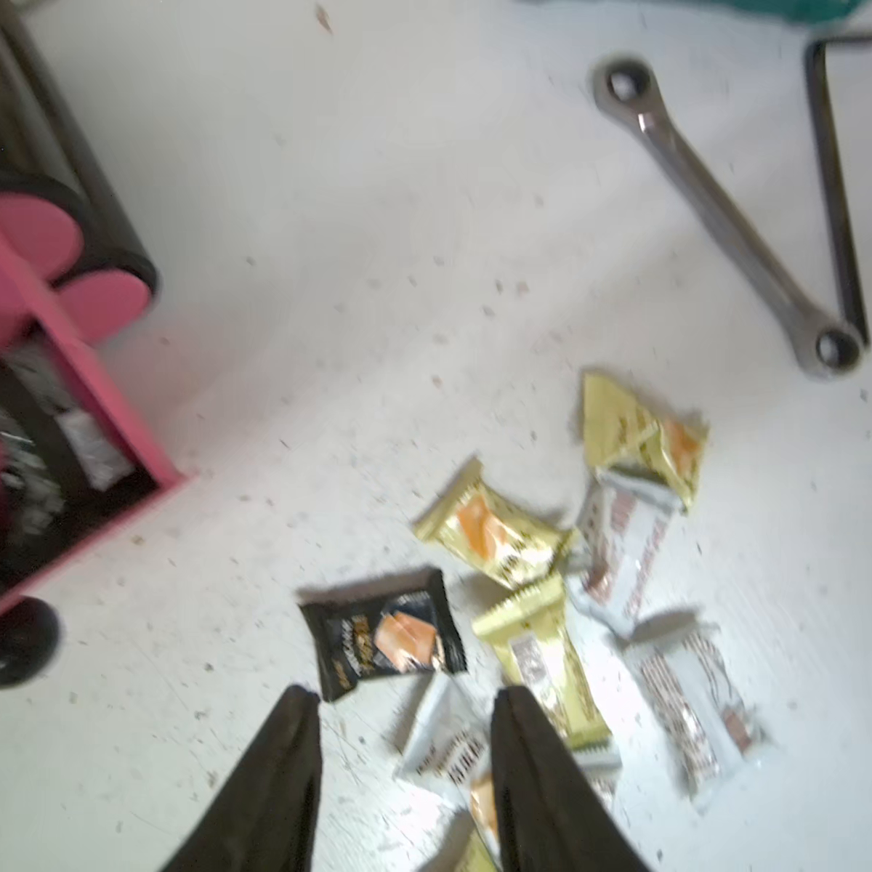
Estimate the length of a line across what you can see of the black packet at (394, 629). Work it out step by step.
Actual span ≈ 7.5 cm
Endpoints: (316, 647), (451, 617)
Span in pixels = √((451 − 316)² + (647 − 617)²) = 138 px
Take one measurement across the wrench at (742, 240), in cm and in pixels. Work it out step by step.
Actual span ≈ 23.3 cm
Endpoints: (604, 63), (846, 373)
Span in pixels = √((846 − 604)² + (373 − 63)²) = 393 px
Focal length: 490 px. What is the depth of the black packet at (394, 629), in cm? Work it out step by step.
Depth = focal length × actual span / span in pixels = 490 × 7.5 / 138 = 26.6 cm
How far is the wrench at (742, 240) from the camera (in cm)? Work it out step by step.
Depth = focal length × actual span / span in pixels = 490 × 23.3 / 393 = 29.1 cm
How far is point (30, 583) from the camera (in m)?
0.158
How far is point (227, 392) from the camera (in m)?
0.296
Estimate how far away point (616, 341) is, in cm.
29.8
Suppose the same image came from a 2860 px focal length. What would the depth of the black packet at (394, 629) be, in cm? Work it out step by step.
Depth = focal length × actual span / span in pixels = 2860 × 7.5 / 138 = 155.4 cm
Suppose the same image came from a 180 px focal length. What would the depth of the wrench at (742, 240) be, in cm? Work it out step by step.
Depth = focal length × actual span / span in pixels = 180 × 23.3 / 393 = 10.7 cm
